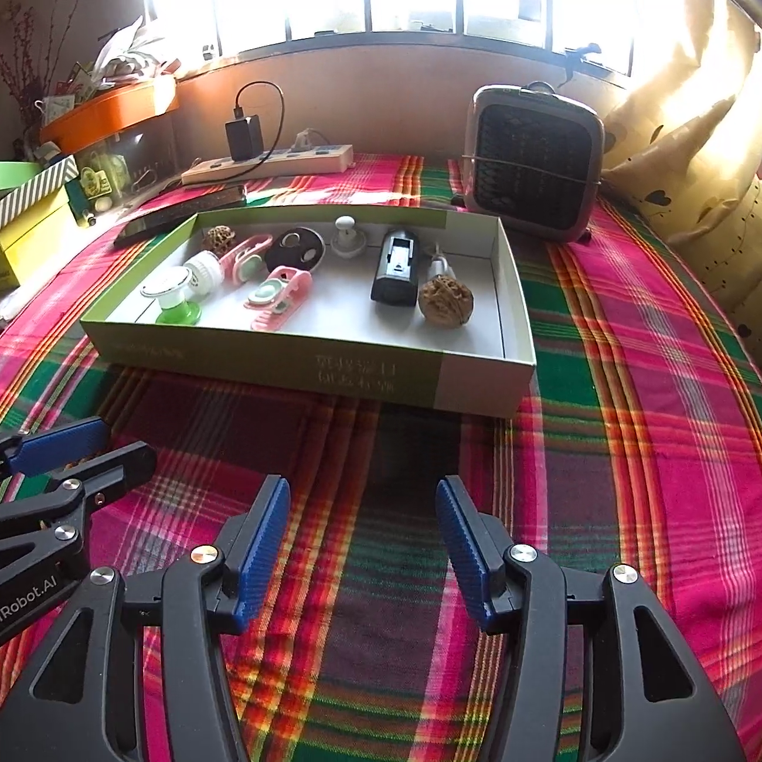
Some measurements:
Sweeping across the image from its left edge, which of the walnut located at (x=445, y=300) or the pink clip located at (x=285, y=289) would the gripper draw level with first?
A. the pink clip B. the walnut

A

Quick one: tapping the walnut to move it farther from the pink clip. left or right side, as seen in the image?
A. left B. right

A

